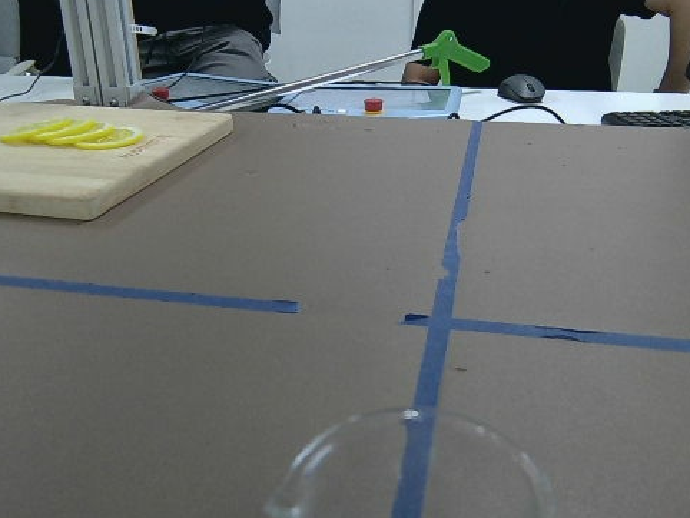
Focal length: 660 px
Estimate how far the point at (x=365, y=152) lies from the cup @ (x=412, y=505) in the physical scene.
Close to 0.423 metres.
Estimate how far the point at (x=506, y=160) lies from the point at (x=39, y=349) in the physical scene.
Close to 0.390 metres.
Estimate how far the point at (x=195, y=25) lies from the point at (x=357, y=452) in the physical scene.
Close to 1.641 metres.
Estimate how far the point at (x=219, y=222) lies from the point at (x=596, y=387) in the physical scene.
Close to 0.260 metres.
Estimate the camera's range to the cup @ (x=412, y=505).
0.189 metres, roughly.
